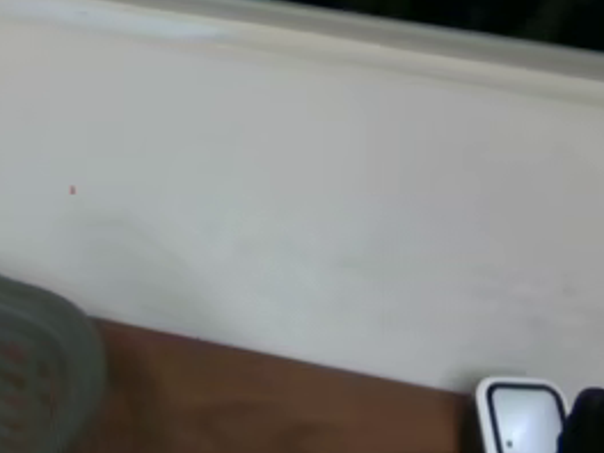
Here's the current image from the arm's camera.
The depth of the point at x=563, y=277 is 73cm.
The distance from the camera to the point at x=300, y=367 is 82cm.
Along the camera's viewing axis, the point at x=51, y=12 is 61cm out.
